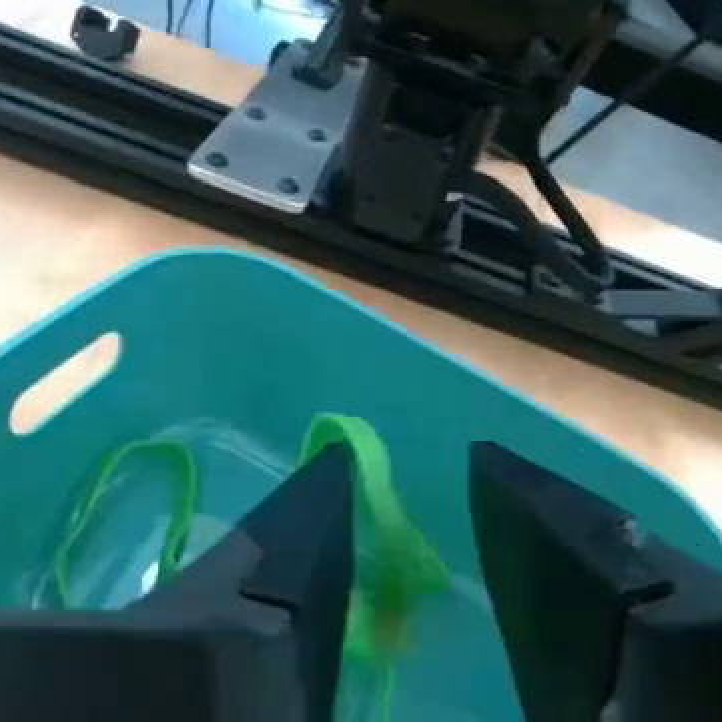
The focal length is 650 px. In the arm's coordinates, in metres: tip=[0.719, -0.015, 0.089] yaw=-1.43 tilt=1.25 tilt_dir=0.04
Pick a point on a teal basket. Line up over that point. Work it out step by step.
Teal basket: pixel (203, 319)
Spot straight below the gripper: (300, 681)
Offset right in the image ≈ -0.042 m
Offset up in the image ≈ 0.067 m
Image right, in the arm's axes = (cos(yaw), sin(yaw)) = (cos(-1.43), sin(-1.43)) = (0.140, -0.990)
Image up, in the arm's axes = (-sin(yaw), cos(yaw)) = (0.990, 0.140)
Move = offset right × image right + offset up × image up = -0.042 × (0.140, -0.990) + 0.067 × (0.990, 0.140) = (0.060, 0.051) m
Target = tip + move = (0.719, -0.015) + (0.060, 0.051) = (0.779, 0.036) m
Length of the move = √(0.060² + 0.051²) = 0.079 m
Already lined up (within 0.02 m)? 0.079 ≥ 0.02, so no
